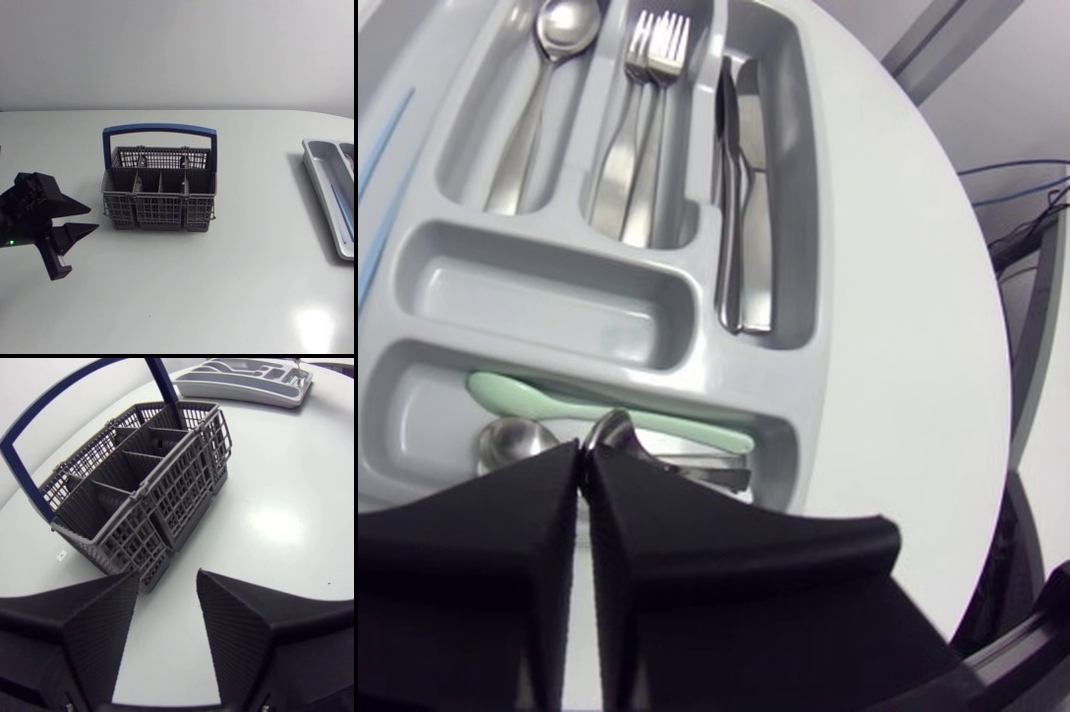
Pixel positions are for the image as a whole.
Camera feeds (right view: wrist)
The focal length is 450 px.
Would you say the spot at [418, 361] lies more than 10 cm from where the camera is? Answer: Yes
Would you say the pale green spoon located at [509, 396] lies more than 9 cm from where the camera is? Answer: Yes
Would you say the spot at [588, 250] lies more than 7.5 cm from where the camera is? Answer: Yes
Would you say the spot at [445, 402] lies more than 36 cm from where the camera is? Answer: No
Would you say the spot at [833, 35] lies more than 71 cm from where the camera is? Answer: No
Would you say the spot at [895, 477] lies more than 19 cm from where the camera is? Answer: Yes
